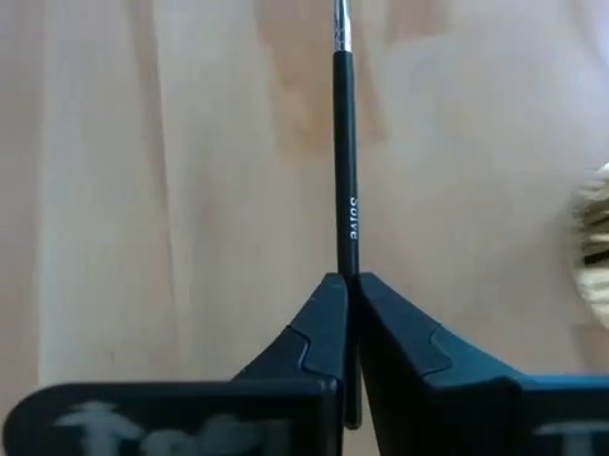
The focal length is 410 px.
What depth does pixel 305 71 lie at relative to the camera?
16.5 centimetres

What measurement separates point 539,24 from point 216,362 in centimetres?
18.8

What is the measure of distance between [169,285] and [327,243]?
0.183ft

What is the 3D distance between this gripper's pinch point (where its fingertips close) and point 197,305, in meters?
0.059

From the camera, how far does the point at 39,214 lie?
148mm

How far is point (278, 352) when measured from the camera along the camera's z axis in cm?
6.6

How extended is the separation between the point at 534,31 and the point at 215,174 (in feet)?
0.484

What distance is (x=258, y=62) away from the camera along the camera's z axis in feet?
0.547

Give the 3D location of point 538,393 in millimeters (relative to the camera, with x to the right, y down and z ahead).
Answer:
(20, 14, 35)

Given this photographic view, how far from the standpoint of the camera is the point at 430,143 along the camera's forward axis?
0.511ft

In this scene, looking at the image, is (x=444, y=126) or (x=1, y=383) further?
(x=444, y=126)

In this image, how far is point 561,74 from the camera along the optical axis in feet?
0.540

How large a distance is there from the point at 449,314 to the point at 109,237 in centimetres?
12.0

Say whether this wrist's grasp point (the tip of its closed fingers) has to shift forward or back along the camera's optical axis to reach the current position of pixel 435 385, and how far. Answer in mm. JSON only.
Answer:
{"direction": "back", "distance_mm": 52}

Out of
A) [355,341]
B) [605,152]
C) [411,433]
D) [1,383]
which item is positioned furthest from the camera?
[605,152]

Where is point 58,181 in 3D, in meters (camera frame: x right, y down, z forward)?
(-0.089, -0.017, 0.152)

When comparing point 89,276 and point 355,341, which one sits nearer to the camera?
point 355,341

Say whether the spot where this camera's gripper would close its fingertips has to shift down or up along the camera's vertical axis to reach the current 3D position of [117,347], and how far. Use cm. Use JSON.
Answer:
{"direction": "down", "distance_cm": 2.1}

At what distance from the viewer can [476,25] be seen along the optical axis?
172mm

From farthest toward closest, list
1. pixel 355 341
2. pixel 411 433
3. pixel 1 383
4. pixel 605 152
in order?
pixel 605 152 > pixel 1 383 > pixel 355 341 > pixel 411 433

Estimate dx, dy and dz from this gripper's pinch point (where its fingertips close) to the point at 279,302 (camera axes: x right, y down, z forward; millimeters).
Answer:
(-23, 7, 30)

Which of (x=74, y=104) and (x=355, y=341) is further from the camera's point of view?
(x=74, y=104)

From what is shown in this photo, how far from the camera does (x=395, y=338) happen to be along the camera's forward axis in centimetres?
7.1

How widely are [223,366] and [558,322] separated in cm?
11.3

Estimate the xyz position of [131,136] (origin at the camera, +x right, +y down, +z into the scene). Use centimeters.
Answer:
(-6.5, -3.5, 15.7)

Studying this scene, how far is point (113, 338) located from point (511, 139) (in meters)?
0.160

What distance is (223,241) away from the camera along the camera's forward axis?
145 millimetres
